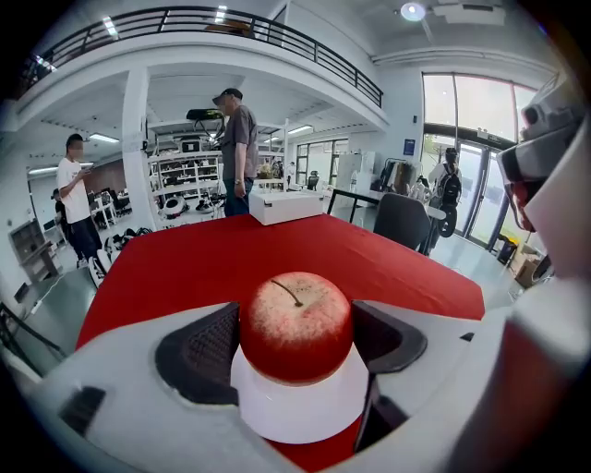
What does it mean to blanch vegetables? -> Boil briefly, then cool in ice water
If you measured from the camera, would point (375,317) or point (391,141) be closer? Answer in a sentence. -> Depth-wise, of point (375,317) and point (391,141), the nearer is point (375,317).
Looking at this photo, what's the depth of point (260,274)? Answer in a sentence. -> From the viewpoint of this photo, point (260,274) is 23.3 centimeters away.
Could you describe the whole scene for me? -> This is a wide, fisheye view of a bright, high-ceilinged room with white walls, a railed upper level and tall glass doors on the right. In front, gripper jaws hold an apple by a red-covered table with a white box at its far edge. Several people stand in the background, near shelves full of equipment and a dark chair.
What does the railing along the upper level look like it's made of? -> Dark painted metal
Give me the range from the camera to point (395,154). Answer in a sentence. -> Point (395,154) has a depth from the camera of 318.4 centimeters.
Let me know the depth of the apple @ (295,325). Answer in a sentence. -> Measured from the camera, the apple @ (295,325) is 6.2 centimeters away.
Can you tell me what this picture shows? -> A gripper holds a red apple above a table with a red cover, in a bright workshop-like room with a few people in the background.
